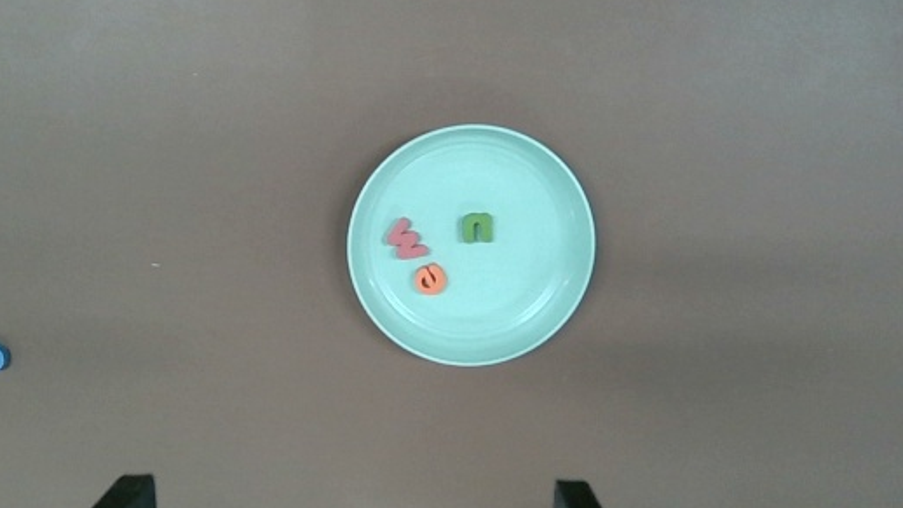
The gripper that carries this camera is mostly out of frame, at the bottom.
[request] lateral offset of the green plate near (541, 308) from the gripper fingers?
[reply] I'd say 128 millimeters to the right.
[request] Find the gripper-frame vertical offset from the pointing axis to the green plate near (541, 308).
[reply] Shift 36 millimeters down.
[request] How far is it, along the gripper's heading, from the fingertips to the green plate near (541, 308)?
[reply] Roughly 398 millimeters ahead of the tips.
